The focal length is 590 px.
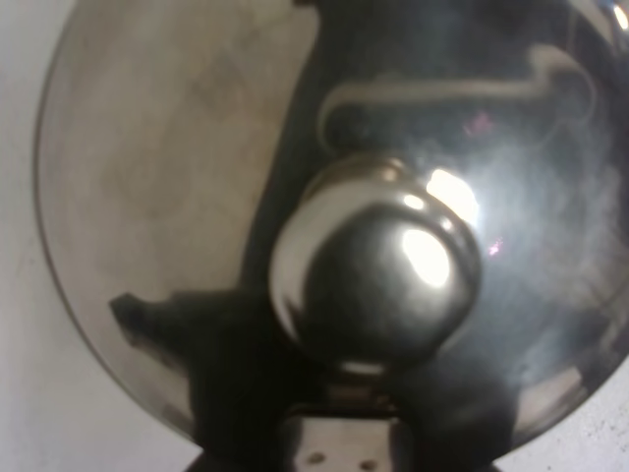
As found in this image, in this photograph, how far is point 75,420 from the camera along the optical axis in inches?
7.70

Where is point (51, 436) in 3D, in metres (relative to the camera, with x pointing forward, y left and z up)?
(0.198, 0.088, -0.064)

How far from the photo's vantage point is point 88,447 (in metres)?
0.197

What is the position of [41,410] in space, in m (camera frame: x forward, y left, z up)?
(0.196, 0.091, -0.056)

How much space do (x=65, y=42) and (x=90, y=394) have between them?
0.107m

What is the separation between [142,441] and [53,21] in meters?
0.130

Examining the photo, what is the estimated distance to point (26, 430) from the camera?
0.198m

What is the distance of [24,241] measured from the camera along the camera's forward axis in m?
0.185

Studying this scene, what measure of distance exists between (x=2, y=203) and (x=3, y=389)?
0.204 ft

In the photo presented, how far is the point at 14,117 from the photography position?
17.8 cm

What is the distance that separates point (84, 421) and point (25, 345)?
0.031m

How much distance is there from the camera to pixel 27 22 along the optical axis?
172 mm

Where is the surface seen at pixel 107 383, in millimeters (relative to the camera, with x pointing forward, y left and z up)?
(192, 68, -46)

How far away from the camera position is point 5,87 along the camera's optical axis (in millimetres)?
177

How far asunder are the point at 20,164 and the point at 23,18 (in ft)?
0.138

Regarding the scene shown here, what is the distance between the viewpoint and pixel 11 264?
18.7cm

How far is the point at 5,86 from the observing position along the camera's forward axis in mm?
177
